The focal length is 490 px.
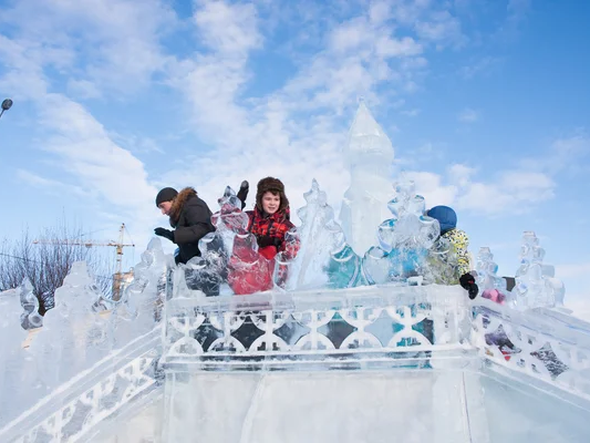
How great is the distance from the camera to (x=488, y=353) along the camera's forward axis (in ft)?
10.8

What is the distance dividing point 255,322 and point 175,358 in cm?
71

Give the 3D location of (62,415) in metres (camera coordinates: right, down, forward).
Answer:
(-1.84, 1.54, 3.86)

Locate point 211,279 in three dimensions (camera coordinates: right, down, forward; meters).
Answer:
(-0.68, 0.47, 4.00)

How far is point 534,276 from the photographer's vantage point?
4.57m

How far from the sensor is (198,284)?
4022 mm

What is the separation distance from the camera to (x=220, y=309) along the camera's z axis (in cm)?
377

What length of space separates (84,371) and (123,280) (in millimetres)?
1325

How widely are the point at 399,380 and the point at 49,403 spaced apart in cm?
272

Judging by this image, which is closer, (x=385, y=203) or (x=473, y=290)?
(x=473, y=290)

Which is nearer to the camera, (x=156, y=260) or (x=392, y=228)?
(x=392, y=228)

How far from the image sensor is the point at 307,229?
3.88 meters

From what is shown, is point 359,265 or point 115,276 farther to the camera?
point 115,276

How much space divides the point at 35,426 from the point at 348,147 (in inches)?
180

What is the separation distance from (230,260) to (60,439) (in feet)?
6.20

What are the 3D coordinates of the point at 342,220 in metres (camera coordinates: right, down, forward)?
(0.60, -0.01, 6.24)

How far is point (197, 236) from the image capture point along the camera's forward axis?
180 inches

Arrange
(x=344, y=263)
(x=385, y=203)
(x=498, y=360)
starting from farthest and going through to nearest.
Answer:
(x=385, y=203), (x=344, y=263), (x=498, y=360)

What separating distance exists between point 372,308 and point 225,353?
1.14 m

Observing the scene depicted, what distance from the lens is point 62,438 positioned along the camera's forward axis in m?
3.78

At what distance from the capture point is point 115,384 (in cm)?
404

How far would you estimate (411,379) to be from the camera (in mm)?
3310

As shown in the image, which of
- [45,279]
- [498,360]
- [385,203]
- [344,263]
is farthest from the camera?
[45,279]
